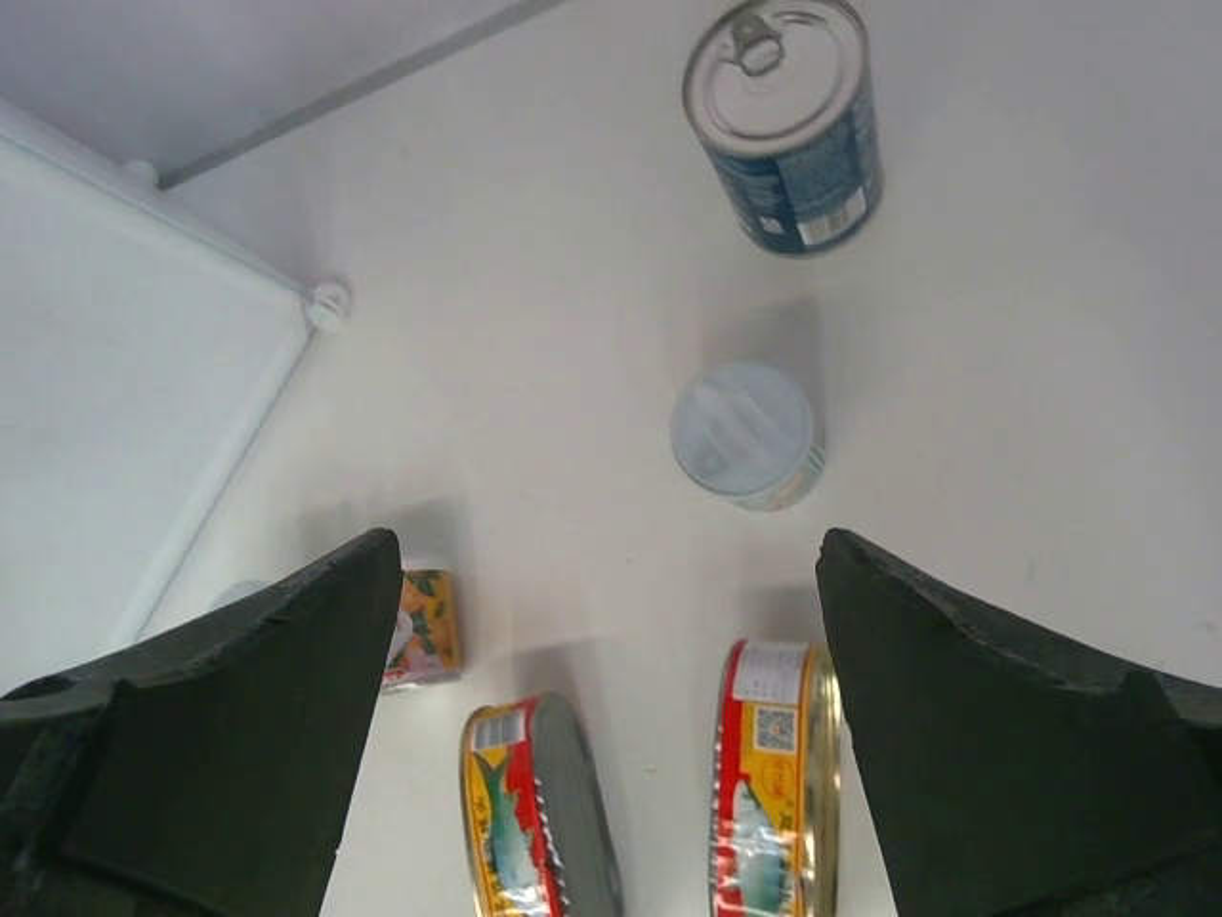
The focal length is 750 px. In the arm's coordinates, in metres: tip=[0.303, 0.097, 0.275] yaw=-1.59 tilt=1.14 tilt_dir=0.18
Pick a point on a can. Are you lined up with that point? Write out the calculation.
Can: pixel (778, 96)
Spot straight below the gripper: (807, 587)
Error right in the picture ≈ 0.013 m, after correcting for the viewing angle (in raw pixels, the point is left of the landing spot)
Error up in the picture ≈ 0.219 m
Picture right, in the arm's axes = (cos(yaw), sin(yaw)) = (cos(-1.59), sin(-1.59)) = (-0.019, -1.000)
Picture up, in the arm's axes = (-sin(yaw), cos(yaw)) = (1.000, -0.019)
Move = error right * picture right + error up * picture up = 0.013 * (-0.019, -1.000) + 0.219 * (1.000, -0.019) = (0.219, -0.017) m
Goal = tip + move = (0.303, 0.097) + (0.219, -0.017) = (0.522, 0.080) m
Distance to move = sqrt(0.219^2 + (-0.017)^2) = 0.220 m
Lined up (within 0.02 m)? 0.220 >= 0.02, so no
